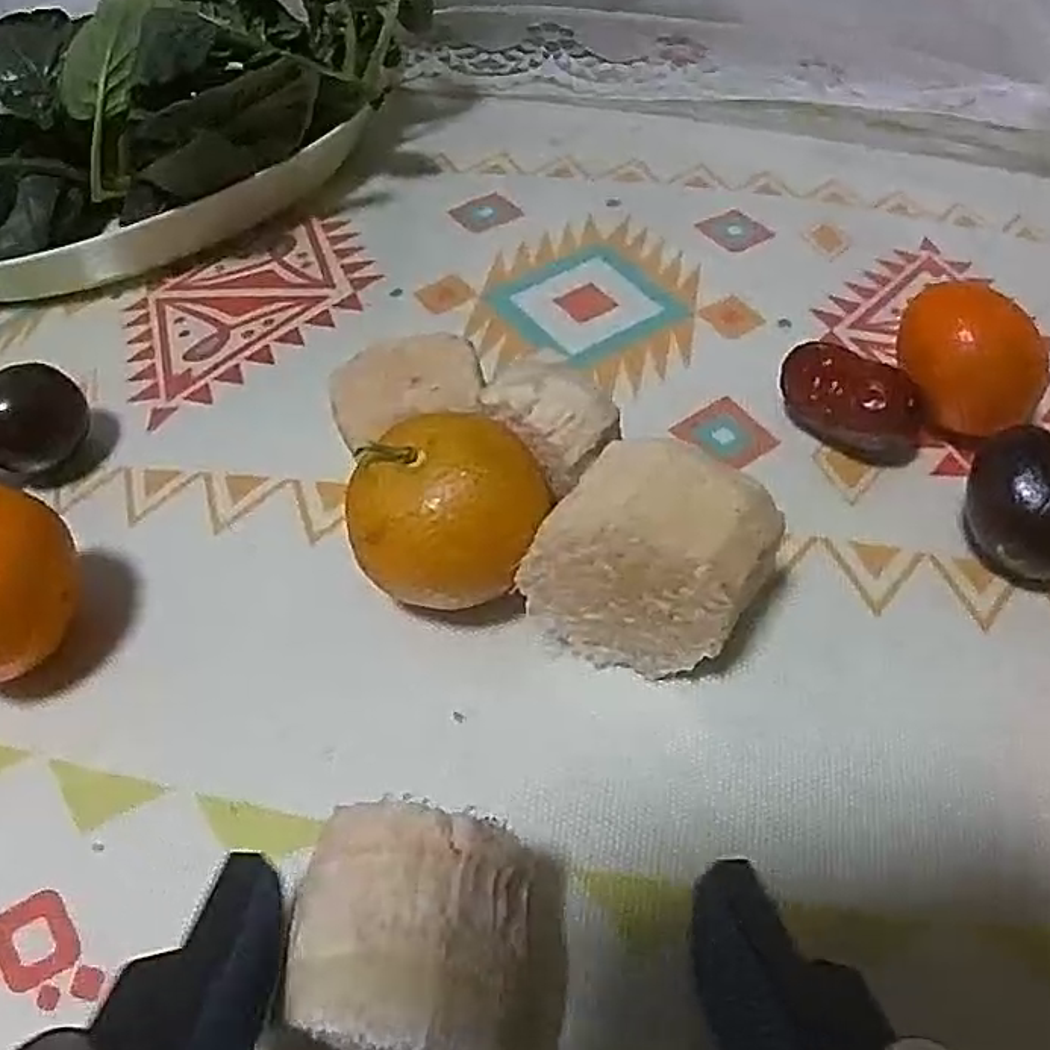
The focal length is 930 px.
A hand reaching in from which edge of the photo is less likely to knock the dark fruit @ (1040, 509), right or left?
left
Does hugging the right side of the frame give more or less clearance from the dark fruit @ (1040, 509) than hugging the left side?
less
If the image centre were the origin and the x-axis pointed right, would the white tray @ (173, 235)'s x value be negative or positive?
negative
